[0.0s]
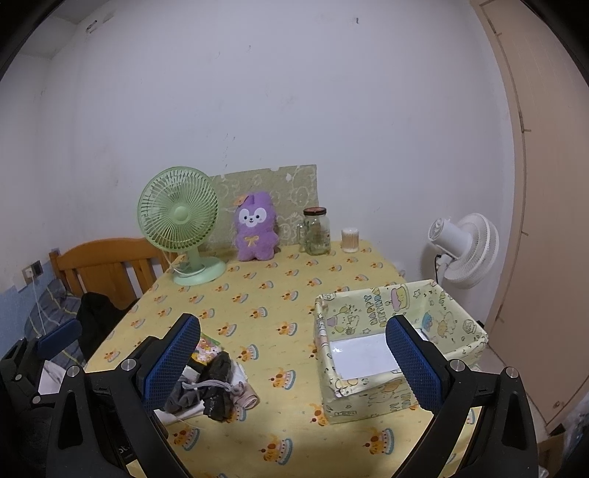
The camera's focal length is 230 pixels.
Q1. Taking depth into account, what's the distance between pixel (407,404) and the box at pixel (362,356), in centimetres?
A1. 11.0 cm

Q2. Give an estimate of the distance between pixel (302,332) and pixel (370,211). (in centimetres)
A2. 56.5 cm

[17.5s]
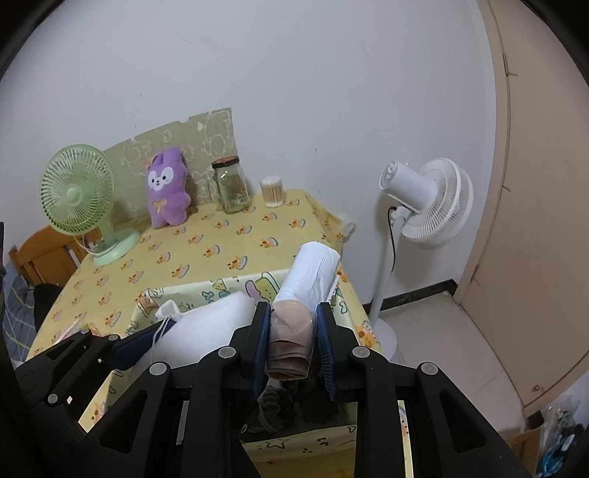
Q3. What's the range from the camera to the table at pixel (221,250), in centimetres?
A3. 43.7 cm

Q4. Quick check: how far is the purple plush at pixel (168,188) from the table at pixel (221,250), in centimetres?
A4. 27.1 cm

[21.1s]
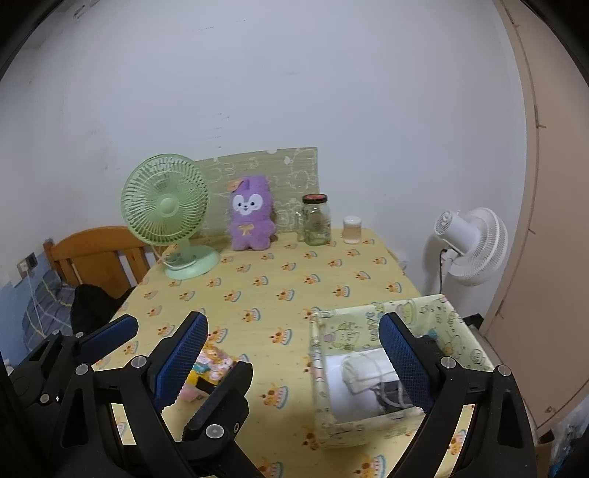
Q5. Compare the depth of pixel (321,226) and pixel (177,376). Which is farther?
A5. Pixel (321,226)

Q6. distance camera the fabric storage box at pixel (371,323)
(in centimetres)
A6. 28.0 cm

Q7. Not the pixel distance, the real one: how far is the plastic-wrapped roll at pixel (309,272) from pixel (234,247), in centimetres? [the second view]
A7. 33.4 cm

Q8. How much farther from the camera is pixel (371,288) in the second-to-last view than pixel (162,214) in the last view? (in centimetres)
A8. 56.3 cm

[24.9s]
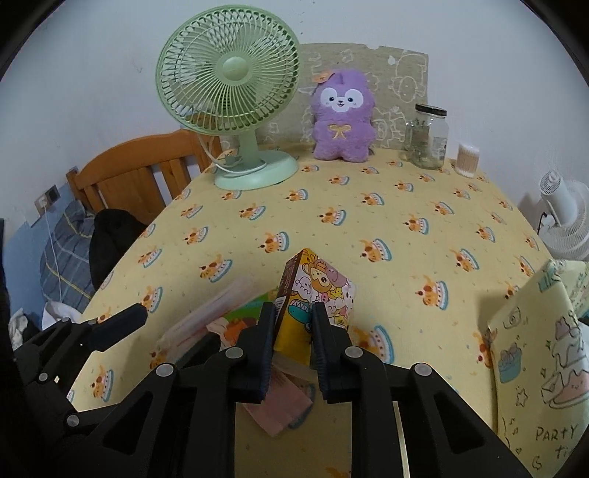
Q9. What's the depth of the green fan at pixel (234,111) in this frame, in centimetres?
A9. 27.1 cm

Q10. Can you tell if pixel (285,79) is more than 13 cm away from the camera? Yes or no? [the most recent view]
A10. Yes

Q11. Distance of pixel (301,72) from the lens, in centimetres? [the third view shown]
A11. 53.4 cm

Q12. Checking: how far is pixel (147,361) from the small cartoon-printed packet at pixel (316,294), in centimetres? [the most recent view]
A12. 17.3 cm

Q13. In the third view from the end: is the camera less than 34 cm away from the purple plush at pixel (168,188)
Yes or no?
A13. No

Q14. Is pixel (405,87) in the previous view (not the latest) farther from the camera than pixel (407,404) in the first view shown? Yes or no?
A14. Yes

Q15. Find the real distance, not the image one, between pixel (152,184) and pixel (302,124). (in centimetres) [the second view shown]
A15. 45.8 cm

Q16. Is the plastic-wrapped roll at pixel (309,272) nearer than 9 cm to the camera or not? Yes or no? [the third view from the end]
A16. No

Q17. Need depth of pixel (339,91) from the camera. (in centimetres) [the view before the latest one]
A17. 56.3 cm

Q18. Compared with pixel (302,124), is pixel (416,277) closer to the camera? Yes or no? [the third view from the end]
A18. No

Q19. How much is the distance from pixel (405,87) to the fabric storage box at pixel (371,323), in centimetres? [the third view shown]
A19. 75.0 cm

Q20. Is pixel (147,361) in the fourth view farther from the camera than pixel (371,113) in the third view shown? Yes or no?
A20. No

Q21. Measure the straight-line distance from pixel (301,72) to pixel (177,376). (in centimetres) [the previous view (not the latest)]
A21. 76.0 cm

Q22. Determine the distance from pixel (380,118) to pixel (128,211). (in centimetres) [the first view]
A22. 104.3 cm

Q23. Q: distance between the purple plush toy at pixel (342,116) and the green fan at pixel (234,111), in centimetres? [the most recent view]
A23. 23.1 cm

